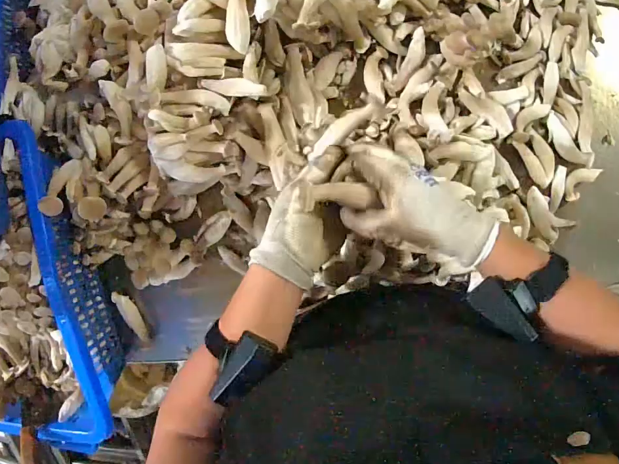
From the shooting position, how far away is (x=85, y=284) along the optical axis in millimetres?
547

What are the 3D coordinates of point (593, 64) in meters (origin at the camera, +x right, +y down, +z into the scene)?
(0.429, -0.248, 0.455)

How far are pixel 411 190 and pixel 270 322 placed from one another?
17.4 cm

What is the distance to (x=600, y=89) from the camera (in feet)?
1.51

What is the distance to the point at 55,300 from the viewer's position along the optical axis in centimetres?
43.6

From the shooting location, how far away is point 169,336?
62.9cm

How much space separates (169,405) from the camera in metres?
0.32

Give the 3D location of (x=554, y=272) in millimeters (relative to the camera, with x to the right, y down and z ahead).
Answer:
(213, 36, 304)

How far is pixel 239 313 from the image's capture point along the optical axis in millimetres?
371

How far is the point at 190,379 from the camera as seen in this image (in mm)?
333

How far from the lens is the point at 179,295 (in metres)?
0.64

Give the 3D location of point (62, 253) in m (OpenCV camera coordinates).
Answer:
(-0.344, 0.031, 0.487)

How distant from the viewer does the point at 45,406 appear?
58.8cm

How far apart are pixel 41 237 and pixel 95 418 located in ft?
0.84
